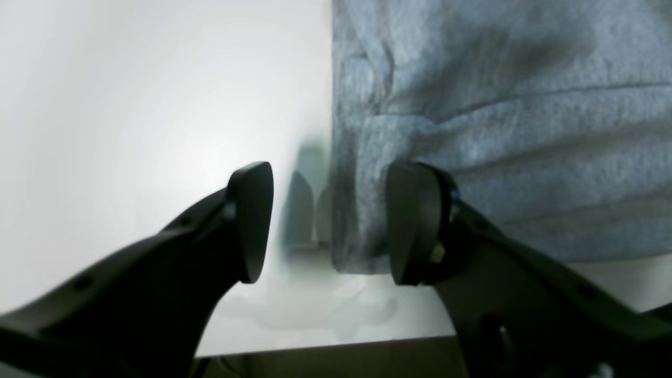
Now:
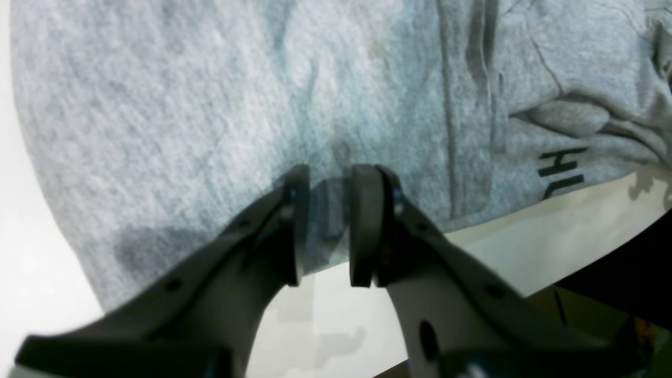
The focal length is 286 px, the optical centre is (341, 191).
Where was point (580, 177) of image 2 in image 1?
out of view
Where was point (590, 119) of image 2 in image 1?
out of view
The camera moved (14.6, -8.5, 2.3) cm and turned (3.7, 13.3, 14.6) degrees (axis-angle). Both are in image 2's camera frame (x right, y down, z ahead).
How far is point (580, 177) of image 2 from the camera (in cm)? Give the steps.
Match in image 1: out of view, so can't triangulate
Estimated depth ≈ 18.6 cm
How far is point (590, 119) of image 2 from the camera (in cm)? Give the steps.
Match in image 1: out of view, so can't triangulate
Estimated depth ≈ 16.2 cm
